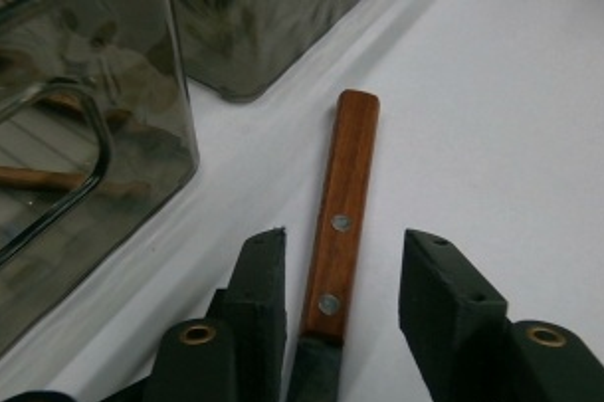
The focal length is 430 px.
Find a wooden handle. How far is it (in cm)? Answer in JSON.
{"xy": [333, 244], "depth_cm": 13.1}
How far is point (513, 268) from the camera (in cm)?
14.3
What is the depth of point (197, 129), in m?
0.16
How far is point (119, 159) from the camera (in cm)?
11.3
